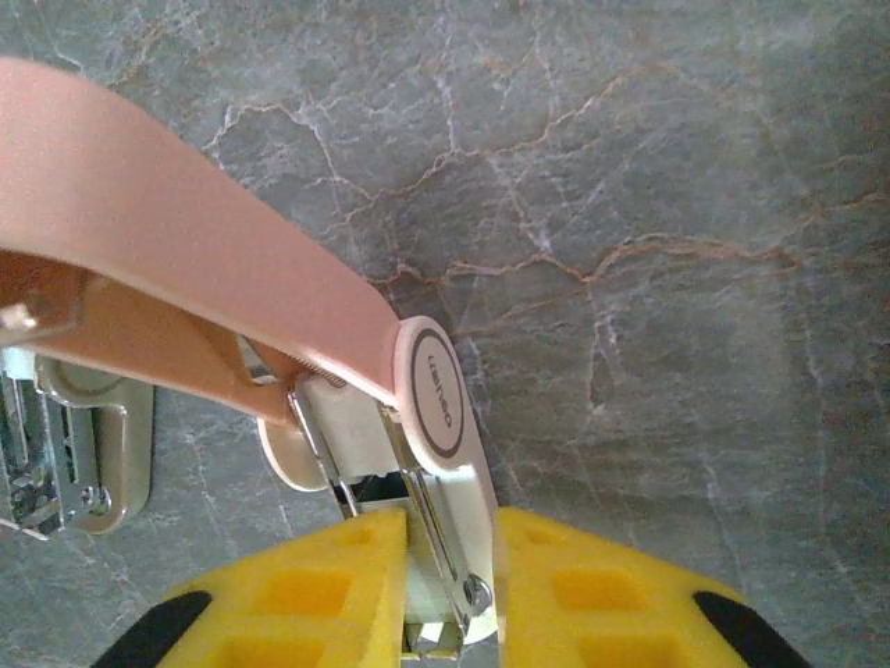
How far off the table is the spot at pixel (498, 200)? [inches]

0.0 in

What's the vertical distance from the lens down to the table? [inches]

3.7 in

